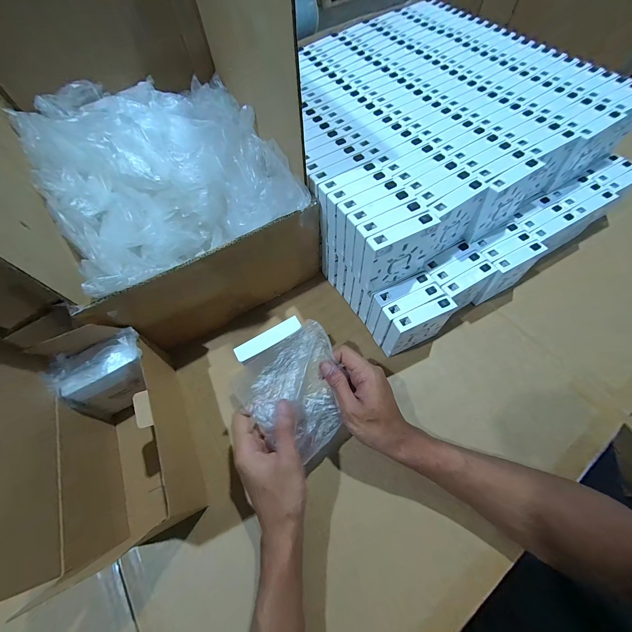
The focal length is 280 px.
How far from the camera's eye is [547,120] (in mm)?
386

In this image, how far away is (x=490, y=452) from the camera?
349 millimetres

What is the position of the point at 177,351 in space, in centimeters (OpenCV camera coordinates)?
(-20.4, 5.2, 41.1)

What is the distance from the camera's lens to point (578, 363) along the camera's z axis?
0.397 meters

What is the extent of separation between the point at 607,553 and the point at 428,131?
1.646ft

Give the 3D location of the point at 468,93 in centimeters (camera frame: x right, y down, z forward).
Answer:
(23.5, -34.3, 43.1)

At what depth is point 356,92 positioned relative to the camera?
0.440 m

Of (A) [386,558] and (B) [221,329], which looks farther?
(B) [221,329]

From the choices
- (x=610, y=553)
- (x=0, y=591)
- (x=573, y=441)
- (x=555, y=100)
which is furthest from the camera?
(x=555, y=100)

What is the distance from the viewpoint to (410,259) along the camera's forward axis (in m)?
0.346

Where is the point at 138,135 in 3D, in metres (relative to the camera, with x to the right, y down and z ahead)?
(-0.227, -0.231, 0.357)

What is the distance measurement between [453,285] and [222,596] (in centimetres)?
45.1

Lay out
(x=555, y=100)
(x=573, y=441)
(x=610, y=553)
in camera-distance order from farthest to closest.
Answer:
(x=555, y=100)
(x=573, y=441)
(x=610, y=553)

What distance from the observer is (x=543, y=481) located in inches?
11.12

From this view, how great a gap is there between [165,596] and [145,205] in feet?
1.471

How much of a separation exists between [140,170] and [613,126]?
64.3 centimetres

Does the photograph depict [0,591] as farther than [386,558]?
No

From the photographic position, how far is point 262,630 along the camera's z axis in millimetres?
234

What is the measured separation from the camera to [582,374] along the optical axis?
1.282ft

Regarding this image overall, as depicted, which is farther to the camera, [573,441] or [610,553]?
[573,441]

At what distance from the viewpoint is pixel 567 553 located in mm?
258

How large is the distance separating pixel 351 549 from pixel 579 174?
0.637m

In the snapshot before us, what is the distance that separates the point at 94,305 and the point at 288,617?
346 mm
